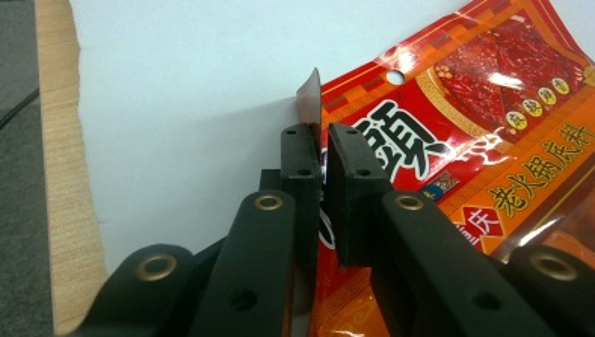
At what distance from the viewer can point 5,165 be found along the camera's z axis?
72.7 cm

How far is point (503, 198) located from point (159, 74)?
0.126 m

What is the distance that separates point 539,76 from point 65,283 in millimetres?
192

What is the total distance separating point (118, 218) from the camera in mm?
95

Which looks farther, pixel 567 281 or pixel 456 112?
pixel 456 112

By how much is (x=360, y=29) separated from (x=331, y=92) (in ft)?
0.133

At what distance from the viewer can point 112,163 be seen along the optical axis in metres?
0.101

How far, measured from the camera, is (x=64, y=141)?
0.109 meters

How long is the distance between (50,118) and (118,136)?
29mm

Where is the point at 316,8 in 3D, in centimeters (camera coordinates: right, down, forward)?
(0.8, -7.1, 14.5)

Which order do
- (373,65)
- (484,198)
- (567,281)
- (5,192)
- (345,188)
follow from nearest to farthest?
(567,281), (345,188), (484,198), (373,65), (5,192)

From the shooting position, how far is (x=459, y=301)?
0.161 feet

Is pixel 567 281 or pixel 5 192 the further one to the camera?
pixel 5 192

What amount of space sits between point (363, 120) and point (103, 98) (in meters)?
0.090

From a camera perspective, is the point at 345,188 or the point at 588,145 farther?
the point at 588,145

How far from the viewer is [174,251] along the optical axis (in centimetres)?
6.3

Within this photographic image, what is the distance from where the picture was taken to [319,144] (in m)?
0.091

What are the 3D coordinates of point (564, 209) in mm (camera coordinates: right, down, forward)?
(87, 13, 106)

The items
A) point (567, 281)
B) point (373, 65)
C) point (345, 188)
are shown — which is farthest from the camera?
point (373, 65)

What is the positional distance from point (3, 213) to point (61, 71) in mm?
792

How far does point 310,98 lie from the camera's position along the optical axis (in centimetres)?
10.0

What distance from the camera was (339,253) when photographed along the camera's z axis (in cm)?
8.4

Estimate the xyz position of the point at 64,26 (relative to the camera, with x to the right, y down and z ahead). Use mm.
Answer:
(-90, -55, 126)
